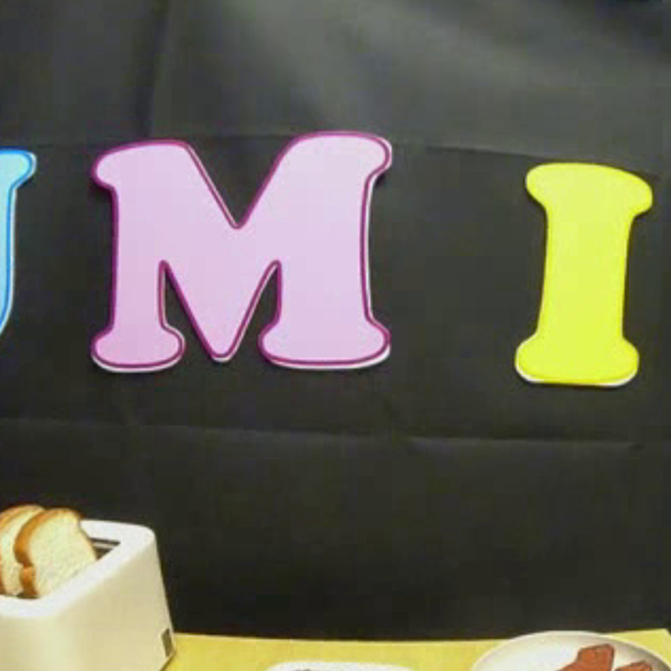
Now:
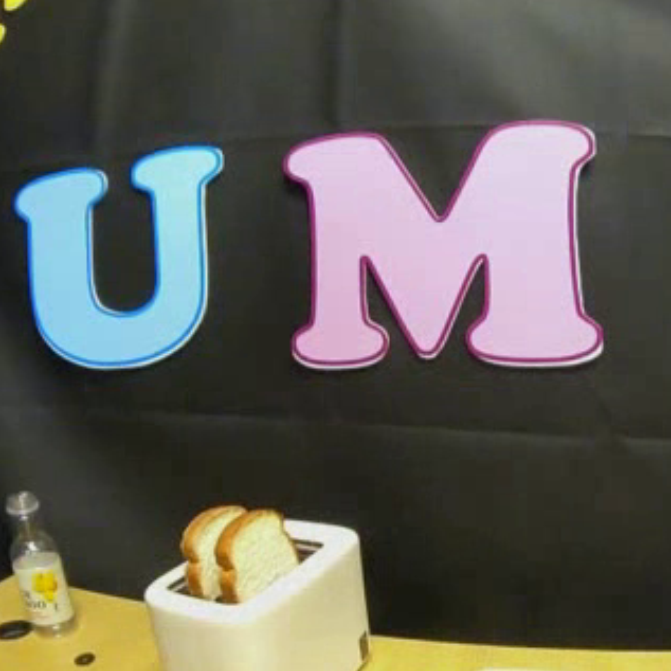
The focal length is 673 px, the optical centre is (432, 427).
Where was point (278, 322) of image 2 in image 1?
[79, 326]
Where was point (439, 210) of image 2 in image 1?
[237, 217]
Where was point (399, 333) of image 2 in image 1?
[194, 336]
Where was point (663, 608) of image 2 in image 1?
[450, 599]
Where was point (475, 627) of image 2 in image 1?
[266, 620]
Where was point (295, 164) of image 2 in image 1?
[103, 170]
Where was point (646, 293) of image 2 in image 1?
[434, 298]
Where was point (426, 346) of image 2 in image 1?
[220, 349]
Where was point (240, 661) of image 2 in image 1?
[45, 656]
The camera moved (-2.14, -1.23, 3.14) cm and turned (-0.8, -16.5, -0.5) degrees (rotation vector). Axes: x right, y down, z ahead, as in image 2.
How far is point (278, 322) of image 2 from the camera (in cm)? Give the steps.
In image 1: (79, 326)
Lens distortion: too large to triangulate
Estimated depth: about 84.0 cm
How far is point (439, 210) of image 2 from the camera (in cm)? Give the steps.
In image 1: (237, 217)
Lens distortion: too large to triangulate
Estimated depth: about 77.7 cm
